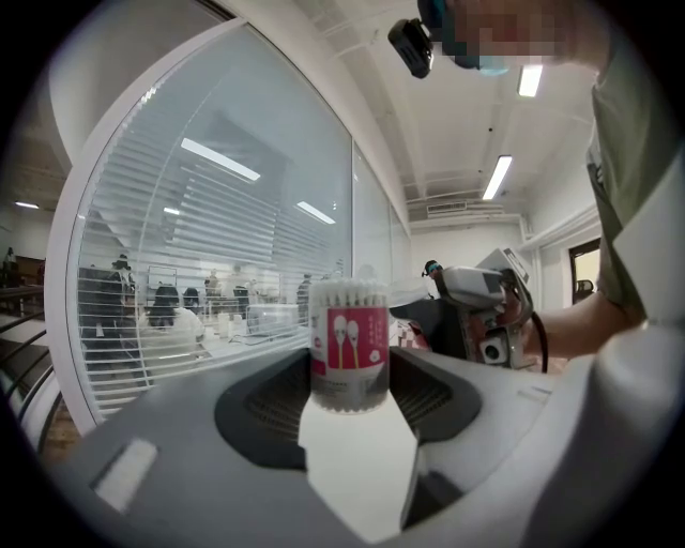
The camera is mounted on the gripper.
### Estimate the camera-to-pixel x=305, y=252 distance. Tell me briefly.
The camera is 0.637 m from pixel x=305, y=252.

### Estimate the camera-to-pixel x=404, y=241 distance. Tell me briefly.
I'd estimate 2.877 m.

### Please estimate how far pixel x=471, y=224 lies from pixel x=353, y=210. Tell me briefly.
I'd say 4.077 m.

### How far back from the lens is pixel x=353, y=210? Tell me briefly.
Pixel x=353, y=210 sits about 1.004 m away.

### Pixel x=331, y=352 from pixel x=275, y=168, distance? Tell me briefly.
It comes to 0.639 m.

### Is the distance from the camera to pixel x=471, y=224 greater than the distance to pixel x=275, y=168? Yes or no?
Yes.

